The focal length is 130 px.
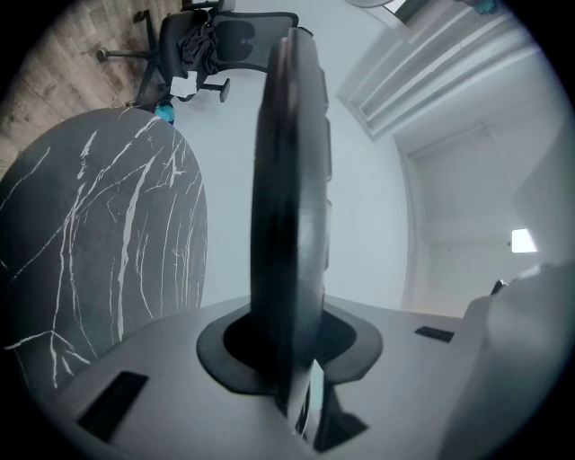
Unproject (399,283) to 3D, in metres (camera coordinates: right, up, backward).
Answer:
(1.166, -0.576, -1.092)

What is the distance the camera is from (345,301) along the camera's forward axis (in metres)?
0.891

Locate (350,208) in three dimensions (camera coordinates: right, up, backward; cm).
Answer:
(49.5, 14.0, -96.5)

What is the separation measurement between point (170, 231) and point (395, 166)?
6.481 feet

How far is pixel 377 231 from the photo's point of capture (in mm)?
1033

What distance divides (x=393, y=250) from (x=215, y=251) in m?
1.462

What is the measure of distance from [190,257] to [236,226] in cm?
30.8

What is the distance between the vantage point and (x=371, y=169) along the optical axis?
108.2 cm

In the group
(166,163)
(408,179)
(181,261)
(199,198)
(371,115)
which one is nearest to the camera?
(166,163)

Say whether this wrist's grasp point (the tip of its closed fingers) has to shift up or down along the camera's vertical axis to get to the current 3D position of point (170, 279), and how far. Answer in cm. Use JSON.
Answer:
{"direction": "down", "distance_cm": 10.3}

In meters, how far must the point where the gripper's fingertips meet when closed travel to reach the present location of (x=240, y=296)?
0.739

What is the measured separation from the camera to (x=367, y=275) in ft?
3.170

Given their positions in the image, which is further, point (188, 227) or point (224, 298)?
point (224, 298)

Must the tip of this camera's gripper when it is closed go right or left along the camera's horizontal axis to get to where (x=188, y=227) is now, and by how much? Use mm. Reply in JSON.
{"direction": "left", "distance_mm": 363}

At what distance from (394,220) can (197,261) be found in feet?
5.254

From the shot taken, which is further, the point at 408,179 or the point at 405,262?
the point at 408,179

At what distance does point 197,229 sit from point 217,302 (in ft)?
1.438

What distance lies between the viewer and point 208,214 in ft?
2.284

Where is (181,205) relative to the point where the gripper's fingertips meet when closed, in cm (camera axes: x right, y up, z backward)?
(-33.7, 12.4, -25.8)

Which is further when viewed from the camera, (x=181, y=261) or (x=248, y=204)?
(x=248, y=204)

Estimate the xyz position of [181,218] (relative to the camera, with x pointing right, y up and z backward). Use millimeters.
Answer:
(-335, 28, -373)

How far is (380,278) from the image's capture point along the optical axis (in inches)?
39.81

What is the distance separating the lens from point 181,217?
1.223ft

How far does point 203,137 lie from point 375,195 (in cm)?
141.9

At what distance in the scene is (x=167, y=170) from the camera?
258 millimetres

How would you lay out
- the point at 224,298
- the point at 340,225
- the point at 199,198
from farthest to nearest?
1. the point at 340,225
2. the point at 224,298
3. the point at 199,198

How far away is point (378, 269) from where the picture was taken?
39.74 inches
